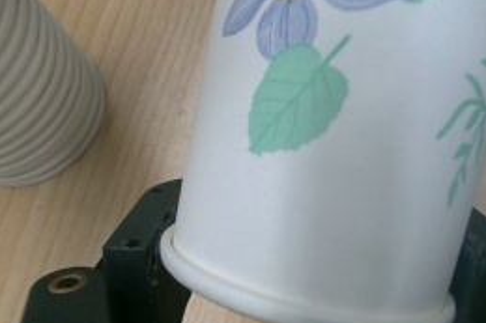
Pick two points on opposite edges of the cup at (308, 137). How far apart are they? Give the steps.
Physical span ≈ 5.1 cm
Edges: (199, 113), (478, 176)
Span in the image = √((478 - 199)² + (176 - 113)²) = 286 px
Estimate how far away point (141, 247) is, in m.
0.077
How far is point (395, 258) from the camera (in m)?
0.068
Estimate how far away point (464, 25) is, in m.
0.060
